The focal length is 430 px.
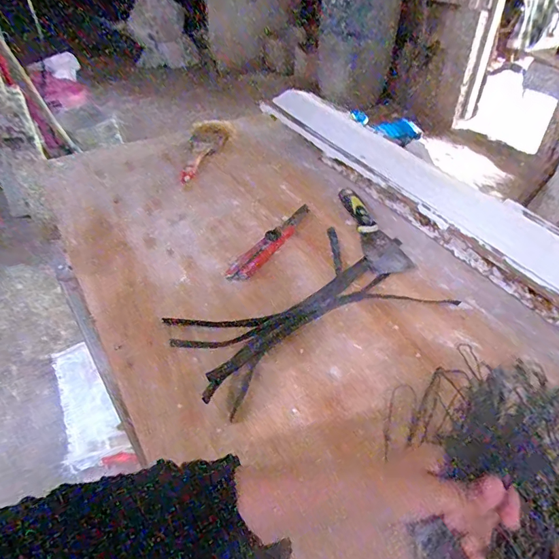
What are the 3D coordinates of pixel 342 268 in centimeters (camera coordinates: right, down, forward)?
(8.4, -1.5, 57.7)

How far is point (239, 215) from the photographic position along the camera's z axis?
665 millimetres

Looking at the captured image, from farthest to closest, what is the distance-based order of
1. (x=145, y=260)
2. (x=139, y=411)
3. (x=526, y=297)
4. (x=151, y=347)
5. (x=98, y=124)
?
(x=98, y=124)
(x=145, y=260)
(x=526, y=297)
(x=151, y=347)
(x=139, y=411)

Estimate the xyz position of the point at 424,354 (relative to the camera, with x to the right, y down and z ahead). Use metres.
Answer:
(0.159, 0.083, 0.477)

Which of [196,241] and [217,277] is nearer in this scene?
[217,277]

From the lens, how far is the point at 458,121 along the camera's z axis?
8.384 ft

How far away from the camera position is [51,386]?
1.326 m

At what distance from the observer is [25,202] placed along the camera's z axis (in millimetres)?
1869

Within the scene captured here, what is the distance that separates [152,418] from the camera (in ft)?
1.360

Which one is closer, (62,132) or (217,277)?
(217,277)

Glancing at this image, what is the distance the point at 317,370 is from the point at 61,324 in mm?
1327

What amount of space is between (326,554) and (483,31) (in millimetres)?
2629

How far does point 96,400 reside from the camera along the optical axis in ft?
4.341

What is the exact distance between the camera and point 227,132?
815 millimetres

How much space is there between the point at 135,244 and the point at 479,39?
238.1 centimetres

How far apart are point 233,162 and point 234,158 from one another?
1.4cm

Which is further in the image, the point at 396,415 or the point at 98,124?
the point at 98,124

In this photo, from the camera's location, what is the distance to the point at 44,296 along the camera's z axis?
165.3cm

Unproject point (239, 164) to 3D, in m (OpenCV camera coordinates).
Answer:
(-0.071, -0.206, 0.774)

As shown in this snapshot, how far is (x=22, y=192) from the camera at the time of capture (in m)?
1.843

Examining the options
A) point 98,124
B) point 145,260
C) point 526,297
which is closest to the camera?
point 526,297

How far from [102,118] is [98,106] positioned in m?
0.069

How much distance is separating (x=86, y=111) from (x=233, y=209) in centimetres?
197.5
